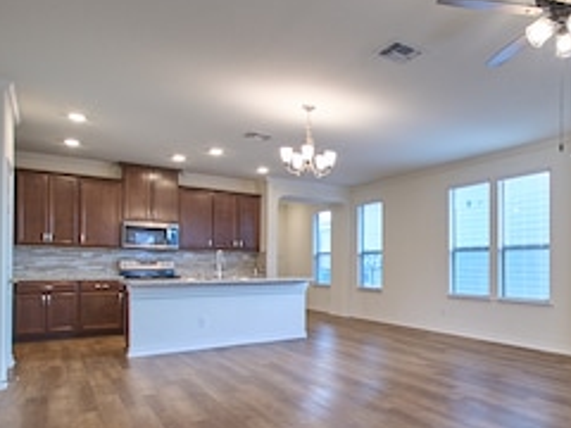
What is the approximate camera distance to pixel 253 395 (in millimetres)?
4171

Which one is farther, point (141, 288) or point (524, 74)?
point (141, 288)

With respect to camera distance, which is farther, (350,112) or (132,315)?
(132,315)

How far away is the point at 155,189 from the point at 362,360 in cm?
476

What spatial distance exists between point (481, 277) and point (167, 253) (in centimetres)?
519

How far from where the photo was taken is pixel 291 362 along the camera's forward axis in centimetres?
543

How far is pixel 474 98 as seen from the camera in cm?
418

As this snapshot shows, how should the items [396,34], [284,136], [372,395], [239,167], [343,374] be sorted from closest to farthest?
1. [396,34]
2. [372,395]
3. [343,374]
4. [284,136]
5. [239,167]

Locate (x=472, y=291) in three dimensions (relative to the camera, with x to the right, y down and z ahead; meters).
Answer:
(2.68, 1.11, 6.36)

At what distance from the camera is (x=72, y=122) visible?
21.5 feet

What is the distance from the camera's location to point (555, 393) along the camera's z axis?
11.0 feet

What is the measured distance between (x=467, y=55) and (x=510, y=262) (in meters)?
3.36

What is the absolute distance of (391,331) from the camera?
23.8 feet

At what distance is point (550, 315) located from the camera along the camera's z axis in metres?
5.01

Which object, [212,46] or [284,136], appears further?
[284,136]

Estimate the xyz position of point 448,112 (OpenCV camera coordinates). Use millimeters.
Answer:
(1658, -1018, 4651)

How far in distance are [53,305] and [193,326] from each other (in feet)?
8.15

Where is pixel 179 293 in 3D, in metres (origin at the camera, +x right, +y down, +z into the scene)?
(-1.06, 1.01, 6.50)

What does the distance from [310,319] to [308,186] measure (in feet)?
8.09

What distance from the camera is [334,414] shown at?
11.3ft

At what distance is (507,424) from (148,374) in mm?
3658

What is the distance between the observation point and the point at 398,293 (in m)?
7.97

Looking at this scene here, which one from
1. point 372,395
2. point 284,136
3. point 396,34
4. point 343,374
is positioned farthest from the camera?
point 284,136
